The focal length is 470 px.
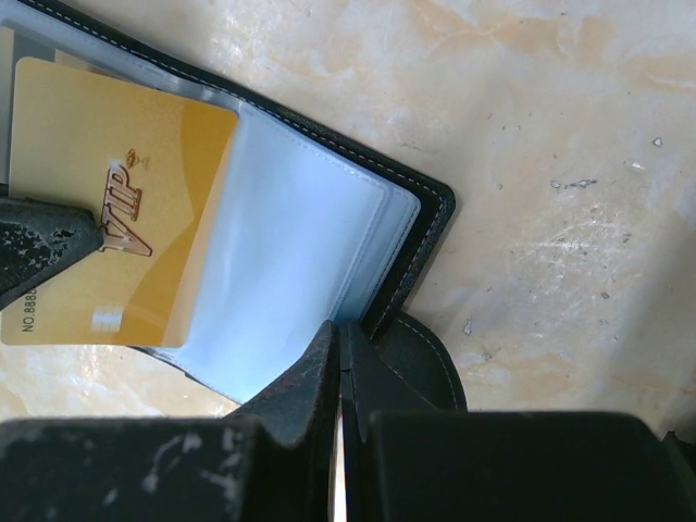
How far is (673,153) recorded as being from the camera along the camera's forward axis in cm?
11.8

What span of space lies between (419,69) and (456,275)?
0.06 meters

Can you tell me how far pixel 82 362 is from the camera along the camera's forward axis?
18.9 cm

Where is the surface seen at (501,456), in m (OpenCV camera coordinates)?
(0.010, 0.013, 0.032)

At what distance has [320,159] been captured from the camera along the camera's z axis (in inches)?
5.34

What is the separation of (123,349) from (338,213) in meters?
0.11

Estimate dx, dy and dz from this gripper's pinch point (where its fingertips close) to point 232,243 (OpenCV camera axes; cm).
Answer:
(-3.5, -2.7, 0.2)

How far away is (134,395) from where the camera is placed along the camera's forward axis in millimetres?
188

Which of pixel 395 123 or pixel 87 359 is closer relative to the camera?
pixel 395 123

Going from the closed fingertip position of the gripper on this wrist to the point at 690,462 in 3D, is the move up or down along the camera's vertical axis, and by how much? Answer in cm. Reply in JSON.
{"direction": "down", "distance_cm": 3.6}

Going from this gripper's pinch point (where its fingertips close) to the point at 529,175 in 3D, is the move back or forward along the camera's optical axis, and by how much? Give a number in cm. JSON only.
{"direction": "back", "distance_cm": 2.1}

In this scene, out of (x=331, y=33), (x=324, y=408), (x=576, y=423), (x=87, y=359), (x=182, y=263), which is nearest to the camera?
(x=576, y=423)

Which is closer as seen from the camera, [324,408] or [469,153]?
[324,408]

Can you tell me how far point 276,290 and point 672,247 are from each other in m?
0.12

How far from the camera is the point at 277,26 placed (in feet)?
0.43

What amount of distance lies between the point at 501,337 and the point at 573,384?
0.089 feet

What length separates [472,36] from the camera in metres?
0.12

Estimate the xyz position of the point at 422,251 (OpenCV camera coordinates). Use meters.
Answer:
(0.022, -0.003, 0.138)

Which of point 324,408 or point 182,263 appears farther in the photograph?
point 182,263

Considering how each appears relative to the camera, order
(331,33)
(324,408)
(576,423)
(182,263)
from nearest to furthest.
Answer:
1. (576,423)
2. (324,408)
3. (331,33)
4. (182,263)

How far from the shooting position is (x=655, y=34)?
111mm

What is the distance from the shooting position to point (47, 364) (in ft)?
0.64

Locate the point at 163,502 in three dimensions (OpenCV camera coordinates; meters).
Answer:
(-0.012, 0.015, 0.030)

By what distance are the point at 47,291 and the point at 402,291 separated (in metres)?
0.10

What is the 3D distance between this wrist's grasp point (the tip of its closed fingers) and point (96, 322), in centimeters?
7.9

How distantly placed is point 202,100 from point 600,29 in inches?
4.25

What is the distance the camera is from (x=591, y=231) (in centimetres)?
12.9
